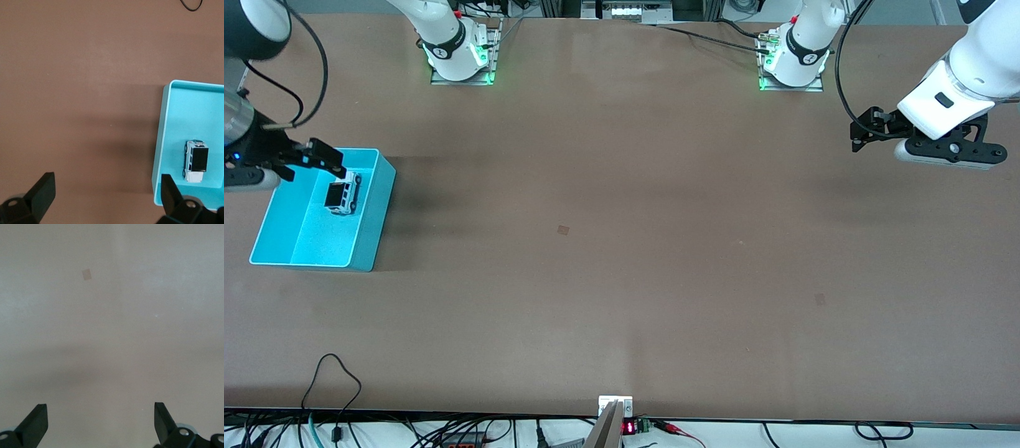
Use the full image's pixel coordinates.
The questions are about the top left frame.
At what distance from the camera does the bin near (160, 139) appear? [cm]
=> Looks like 46.7 centimetres.
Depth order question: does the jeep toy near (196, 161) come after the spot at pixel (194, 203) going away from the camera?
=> Yes.
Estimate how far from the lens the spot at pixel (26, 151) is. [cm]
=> 56.2 centimetres or so.
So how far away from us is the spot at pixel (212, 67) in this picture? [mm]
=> Approximately 497 millimetres.
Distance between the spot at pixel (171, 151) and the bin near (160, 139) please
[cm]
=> Approximately 9.8 centimetres.
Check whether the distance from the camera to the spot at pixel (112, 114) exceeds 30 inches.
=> No.
